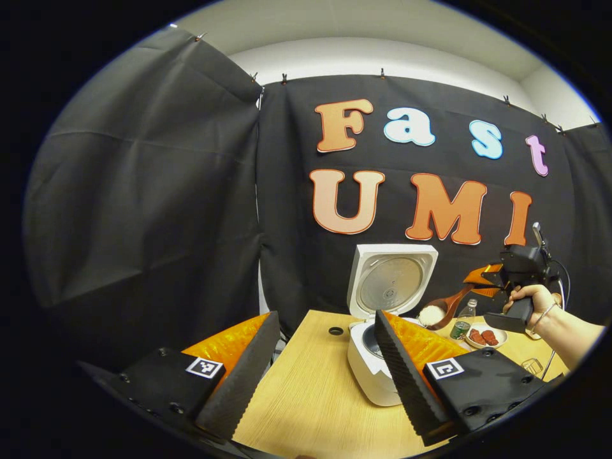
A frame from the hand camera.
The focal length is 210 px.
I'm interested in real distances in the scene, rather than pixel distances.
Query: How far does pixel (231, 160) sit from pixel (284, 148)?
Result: about 0.300 metres
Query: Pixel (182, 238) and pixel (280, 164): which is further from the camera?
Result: pixel (280, 164)
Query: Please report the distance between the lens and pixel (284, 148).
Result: about 0.984 metres
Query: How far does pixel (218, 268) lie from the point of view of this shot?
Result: about 0.775 metres
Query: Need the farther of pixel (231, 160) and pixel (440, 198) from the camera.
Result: pixel (231, 160)
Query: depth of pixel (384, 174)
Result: about 0.787 metres
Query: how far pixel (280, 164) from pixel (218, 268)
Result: about 0.641 metres
